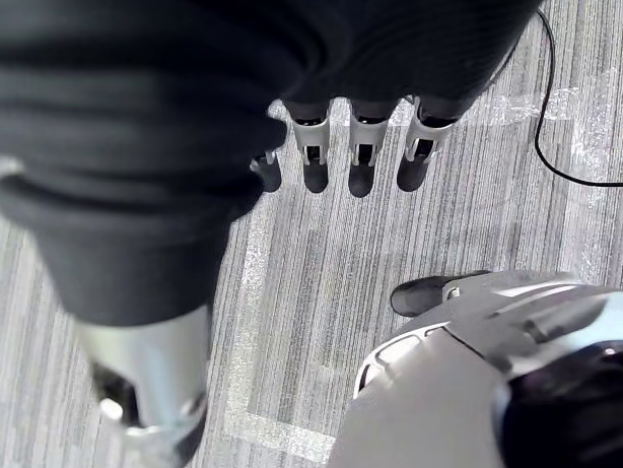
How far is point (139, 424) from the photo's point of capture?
0.06 meters

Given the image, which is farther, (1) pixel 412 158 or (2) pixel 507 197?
(2) pixel 507 197

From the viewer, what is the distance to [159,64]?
4.2 centimetres

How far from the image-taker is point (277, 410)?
605 millimetres

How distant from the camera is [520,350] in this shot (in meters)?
0.14

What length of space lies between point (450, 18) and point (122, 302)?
0.09 metres

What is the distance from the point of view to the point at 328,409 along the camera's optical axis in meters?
0.58

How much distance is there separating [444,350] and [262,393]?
56.1cm

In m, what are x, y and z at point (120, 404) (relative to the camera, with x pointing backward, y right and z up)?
(-0.063, -0.040, -0.036)

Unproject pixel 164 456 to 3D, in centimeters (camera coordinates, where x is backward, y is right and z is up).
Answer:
(-7.0, -3.5, -5.3)

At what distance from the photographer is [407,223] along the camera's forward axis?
1.935 feet

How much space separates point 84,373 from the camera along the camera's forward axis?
727 mm

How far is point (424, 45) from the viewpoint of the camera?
75 mm

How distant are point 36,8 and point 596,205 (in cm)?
70.4

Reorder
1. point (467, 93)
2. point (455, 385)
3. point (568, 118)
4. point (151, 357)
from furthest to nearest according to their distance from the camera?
point (568, 118), point (455, 385), point (467, 93), point (151, 357)

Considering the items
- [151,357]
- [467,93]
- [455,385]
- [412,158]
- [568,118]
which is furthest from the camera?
[568,118]

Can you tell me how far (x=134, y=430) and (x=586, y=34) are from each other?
0.83m

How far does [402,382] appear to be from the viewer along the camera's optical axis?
14.8 cm

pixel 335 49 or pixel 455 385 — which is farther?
pixel 455 385

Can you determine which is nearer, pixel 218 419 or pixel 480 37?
pixel 480 37

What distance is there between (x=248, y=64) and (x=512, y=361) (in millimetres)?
150

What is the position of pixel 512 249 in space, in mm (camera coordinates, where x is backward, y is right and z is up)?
(-543, 351, -27)

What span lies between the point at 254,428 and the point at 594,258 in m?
0.69
